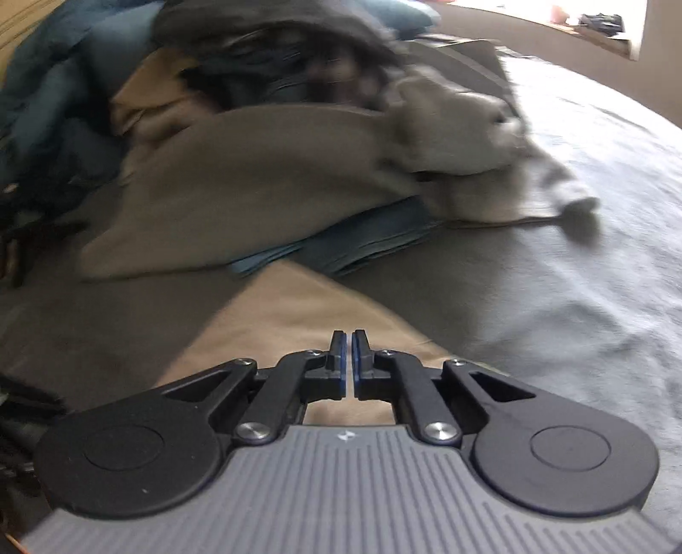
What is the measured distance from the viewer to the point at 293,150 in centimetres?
28.6

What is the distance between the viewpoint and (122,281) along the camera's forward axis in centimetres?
28.2

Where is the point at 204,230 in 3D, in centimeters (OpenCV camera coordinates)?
(-14.6, -3.7, 30.1)

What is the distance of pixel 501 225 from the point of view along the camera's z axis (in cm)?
30.8

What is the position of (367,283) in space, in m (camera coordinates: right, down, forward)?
(0.016, 0.015, 0.270)

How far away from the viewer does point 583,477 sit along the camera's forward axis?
3.6 centimetres

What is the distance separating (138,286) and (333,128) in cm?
25.1

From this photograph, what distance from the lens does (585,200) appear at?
0.304 metres

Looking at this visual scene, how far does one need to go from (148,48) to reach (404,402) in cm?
59.7

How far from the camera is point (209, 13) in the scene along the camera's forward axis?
287mm

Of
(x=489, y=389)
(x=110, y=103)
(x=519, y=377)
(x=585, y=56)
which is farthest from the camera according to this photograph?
(x=585, y=56)

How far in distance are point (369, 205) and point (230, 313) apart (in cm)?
17.3

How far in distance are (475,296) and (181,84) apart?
0.440 meters

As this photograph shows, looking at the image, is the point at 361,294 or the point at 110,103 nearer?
the point at 361,294

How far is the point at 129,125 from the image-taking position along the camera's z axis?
0.351 meters

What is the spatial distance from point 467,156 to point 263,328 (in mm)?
242

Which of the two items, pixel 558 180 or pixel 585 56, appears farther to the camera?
pixel 585 56

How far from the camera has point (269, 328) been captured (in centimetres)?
20.3

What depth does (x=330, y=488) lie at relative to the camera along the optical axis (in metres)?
0.044

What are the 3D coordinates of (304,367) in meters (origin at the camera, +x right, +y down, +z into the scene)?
(-0.013, 0.029, 0.089)

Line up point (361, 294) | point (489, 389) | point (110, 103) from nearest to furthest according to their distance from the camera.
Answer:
point (489, 389)
point (361, 294)
point (110, 103)

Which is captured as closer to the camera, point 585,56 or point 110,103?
point 110,103

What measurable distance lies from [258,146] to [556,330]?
0.321m
